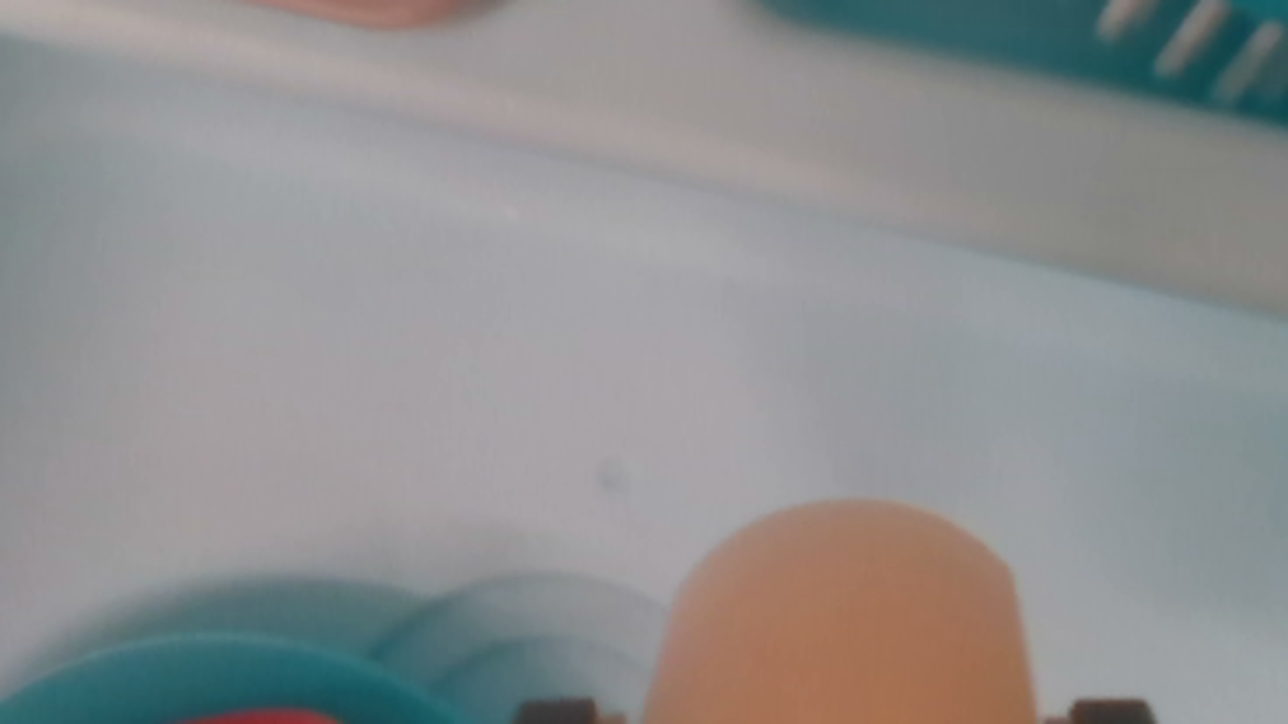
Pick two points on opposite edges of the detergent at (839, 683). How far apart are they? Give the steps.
Real span ≈ 2.5 cm
Edge pixels: (656, 683), (1030, 683)
Span in pixels = 1030 - 656 = 374 px
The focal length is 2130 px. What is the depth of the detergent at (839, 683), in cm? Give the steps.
Depth = focal length × real span / span in pixels = 2130 × 2.5 / 374 = 14.2 cm
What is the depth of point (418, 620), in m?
0.261
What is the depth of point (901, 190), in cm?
19.3
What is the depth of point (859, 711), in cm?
13.4
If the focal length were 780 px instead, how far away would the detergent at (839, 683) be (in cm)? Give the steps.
Depth = focal length × real span / span in pixels = 780 × 2.5 / 374 = 5.2 cm
